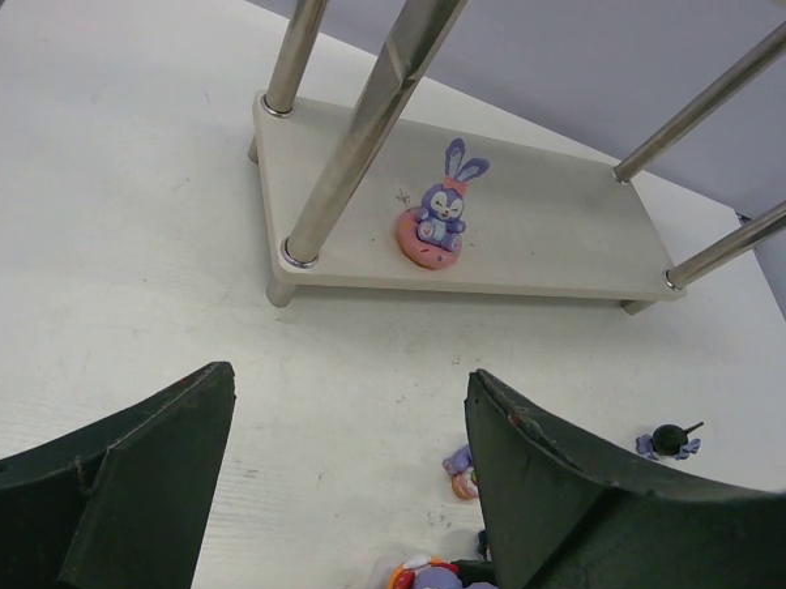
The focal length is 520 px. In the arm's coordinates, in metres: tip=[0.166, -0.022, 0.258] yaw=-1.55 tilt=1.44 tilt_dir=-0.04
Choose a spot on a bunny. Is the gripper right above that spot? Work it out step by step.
Bunny: pixel (441, 225)
Going straight down, the gripper lands at: (212, 517)
Gap right in the image ≈ 0.139 m
Gap up in the image ≈ 0.230 m
Image right, in the arm's axes = (cos(yaw), sin(yaw)) = (cos(-1.55), sin(-1.55)) = (0.021, -1.000)
Image up, in the arm's axes = (-sin(yaw), cos(yaw)) = (1.000, 0.021)
Move = gap right × image right + gap up × image up = 0.139 × (0.021, -1.000) + 0.230 × (1.000, 0.021) = (0.233, -0.134) m
New position = tip + move = (0.166, -0.022) + (0.233, -0.134) = (0.399, -0.156) m
Length of the move = √(0.233² + (-0.134)²) = 0.269 m
Lined up (within 0.02 m)? 0.269 ≥ 0.02, so no
